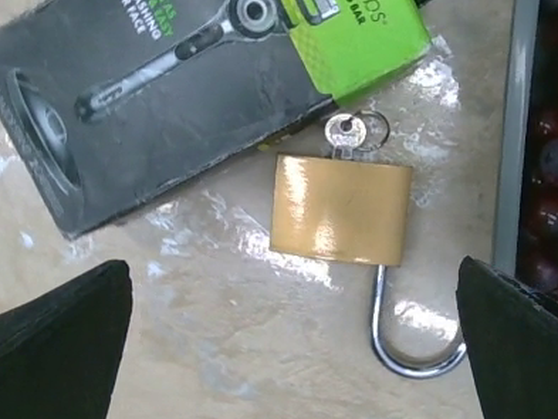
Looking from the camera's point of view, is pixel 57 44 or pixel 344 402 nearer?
pixel 57 44

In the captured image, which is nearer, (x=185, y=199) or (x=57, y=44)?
(x=57, y=44)

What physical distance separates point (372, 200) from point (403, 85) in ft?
0.195

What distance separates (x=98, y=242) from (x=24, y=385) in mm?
226

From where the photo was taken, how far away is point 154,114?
24.2 cm

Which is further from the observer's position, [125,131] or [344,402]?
[344,402]

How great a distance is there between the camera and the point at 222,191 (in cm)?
29.6

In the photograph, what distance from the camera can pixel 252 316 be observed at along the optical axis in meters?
0.304

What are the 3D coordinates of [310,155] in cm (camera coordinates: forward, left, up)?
(28.6, -1.6, 2.8)

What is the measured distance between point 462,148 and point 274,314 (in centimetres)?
13.0

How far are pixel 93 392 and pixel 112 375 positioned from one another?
13 mm

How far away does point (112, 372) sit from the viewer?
135mm

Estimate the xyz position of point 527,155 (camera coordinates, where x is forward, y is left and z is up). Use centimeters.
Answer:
(23.1, -10.5, 2.3)

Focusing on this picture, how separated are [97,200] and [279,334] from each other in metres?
0.120

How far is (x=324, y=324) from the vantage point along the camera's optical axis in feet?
0.980

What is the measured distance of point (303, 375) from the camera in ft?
1.000

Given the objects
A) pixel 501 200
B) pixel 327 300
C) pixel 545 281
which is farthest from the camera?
pixel 327 300

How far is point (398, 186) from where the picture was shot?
26.6 centimetres

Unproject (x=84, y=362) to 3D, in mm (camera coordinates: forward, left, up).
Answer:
(118, 41, -32)

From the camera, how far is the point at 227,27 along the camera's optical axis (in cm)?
23.1

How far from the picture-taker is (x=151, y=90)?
0.241 metres

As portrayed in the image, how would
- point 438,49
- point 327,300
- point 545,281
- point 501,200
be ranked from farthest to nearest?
point 327,300 → point 438,49 → point 545,281 → point 501,200

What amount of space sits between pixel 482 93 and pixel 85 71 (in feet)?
0.605
